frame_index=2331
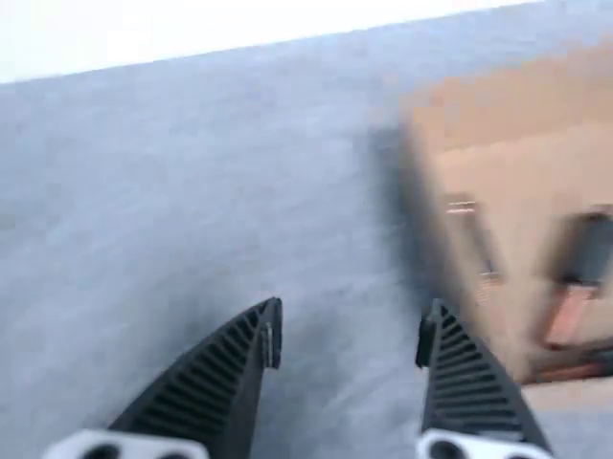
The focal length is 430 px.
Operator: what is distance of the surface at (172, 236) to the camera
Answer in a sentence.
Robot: The surface at (172, 236) is at a depth of 10.4 in.
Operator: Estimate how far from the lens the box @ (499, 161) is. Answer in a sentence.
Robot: The box @ (499, 161) has a depth from the camera of 9.7 in.
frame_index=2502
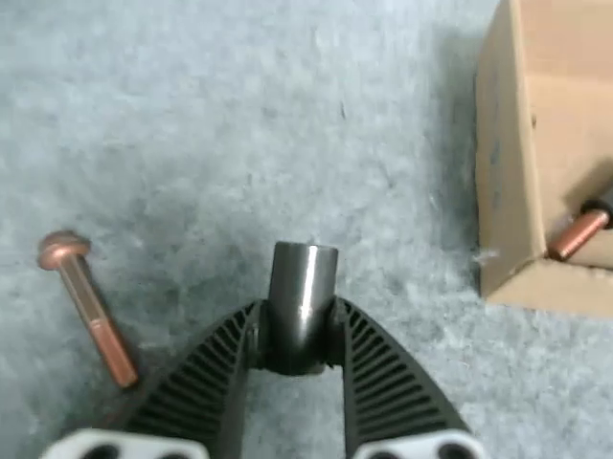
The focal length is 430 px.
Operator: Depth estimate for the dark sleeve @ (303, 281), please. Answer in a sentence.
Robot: The dark sleeve @ (303, 281) lies at roughly 4.9 in from the camera.
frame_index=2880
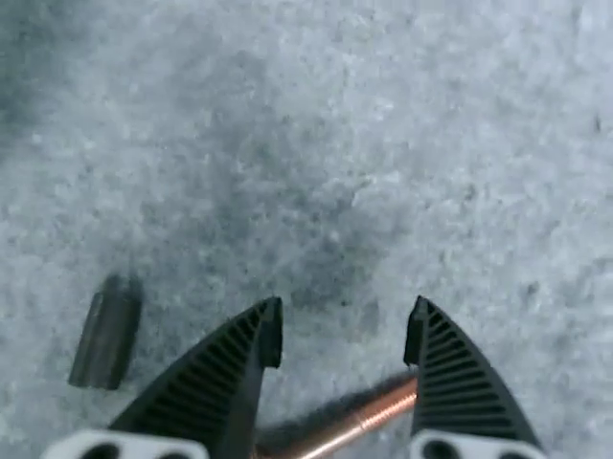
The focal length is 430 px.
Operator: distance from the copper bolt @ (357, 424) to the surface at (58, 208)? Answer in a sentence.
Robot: Going straight from the copper bolt @ (357, 424) to the surface at (58, 208) covers 6.1 in.
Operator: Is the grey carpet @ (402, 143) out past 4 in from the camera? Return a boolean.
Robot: True
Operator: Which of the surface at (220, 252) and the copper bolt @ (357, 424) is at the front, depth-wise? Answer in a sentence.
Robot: Weighing the surface at (220, 252) against the copper bolt @ (357, 424) for camera distance, the nearer is the copper bolt @ (357, 424).
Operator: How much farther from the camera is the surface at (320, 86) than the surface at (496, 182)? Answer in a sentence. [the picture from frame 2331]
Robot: The distance from the camera to the surface at (320, 86) minus the distance to the surface at (496, 182) comes out to 3.3 in.
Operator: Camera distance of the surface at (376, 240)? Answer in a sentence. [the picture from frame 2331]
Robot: As far as I can tell, the surface at (376, 240) is 9.2 in from the camera.
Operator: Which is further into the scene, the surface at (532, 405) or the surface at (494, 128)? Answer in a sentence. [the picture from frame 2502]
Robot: Depth comparison of the surface at (532, 405) and the surface at (494, 128): the farther is the surface at (494, 128).
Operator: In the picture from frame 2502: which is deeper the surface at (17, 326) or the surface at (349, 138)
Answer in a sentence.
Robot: Comparing how far the surface at (17, 326) and the surface at (349, 138) are from the camera, the farther is the surface at (349, 138).
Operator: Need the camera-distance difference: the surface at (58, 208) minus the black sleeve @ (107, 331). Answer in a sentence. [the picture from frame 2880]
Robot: The extra depth of the surface at (58, 208) over the black sleeve @ (107, 331) is 1.1 in.
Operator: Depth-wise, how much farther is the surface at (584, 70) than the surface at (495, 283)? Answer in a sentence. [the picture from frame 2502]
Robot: Compared with the surface at (495, 283), the surface at (584, 70) is farther from the lens by 3.0 in.
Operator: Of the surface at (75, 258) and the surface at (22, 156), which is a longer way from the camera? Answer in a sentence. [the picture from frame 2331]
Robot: Of the surface at (75, 258) and the surface at (22, 156), the more distant from the viewpoint is the surface at (22, 156).
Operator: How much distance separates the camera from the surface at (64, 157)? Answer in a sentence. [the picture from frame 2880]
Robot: Along the camera's viewing axis, the surface at (64, 157) is 7.8 in out.
